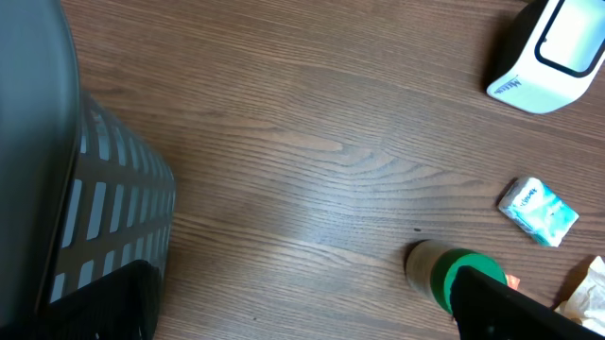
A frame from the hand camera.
[request] Quick one: the grey slotted basket or the pale green packet, which is farther out from the camera? Tell me briefly.
[reply] It's the pale green packet.
[request] Does the width of the pale green packet exceed 30 mm?
[reply] yes
[request] Based on this photo, what's the distance between the pale green packet seen at (530, 204) and the grey slotted basket seen at (114, 239), in mm? Tell me briefly.
[reply] Close to 423 mm.
